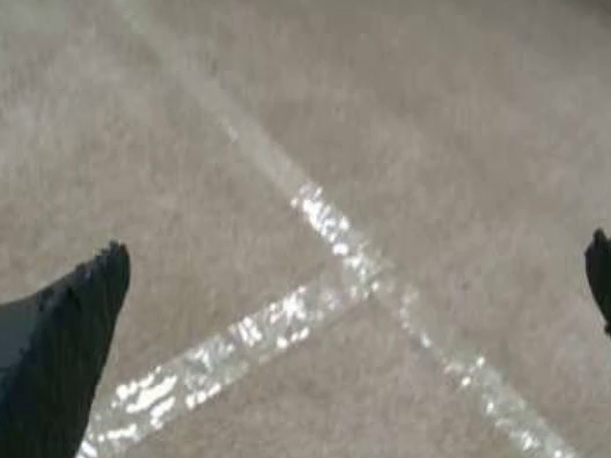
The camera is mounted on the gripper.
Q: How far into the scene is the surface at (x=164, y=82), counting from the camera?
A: 29.6 inches
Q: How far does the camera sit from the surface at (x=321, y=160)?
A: 27.1 inches
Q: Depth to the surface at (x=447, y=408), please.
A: 18.7 inches
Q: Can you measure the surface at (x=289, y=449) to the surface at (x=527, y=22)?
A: 35.5 inches
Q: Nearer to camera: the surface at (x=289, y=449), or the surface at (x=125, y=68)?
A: The surface at (x=289, y=449)
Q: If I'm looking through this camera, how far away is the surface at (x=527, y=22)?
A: 43.1 inches
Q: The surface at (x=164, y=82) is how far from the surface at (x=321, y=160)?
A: 9.0 inches
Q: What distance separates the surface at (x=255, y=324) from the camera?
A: 19.9 inches
